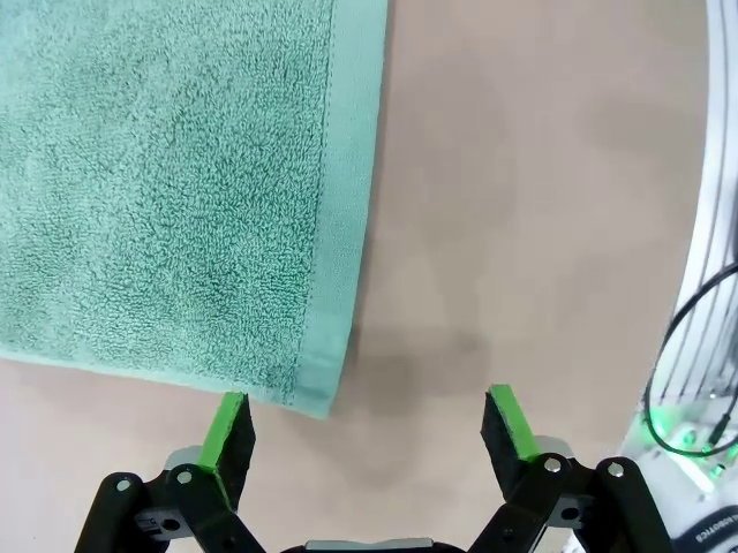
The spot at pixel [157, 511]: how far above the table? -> approximately 7.8cm
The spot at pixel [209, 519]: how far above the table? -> approximately 8.3cm
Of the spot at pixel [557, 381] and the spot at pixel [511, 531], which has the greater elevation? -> the spot at pixel [511, 531]
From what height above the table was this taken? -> approximately 14.0cm
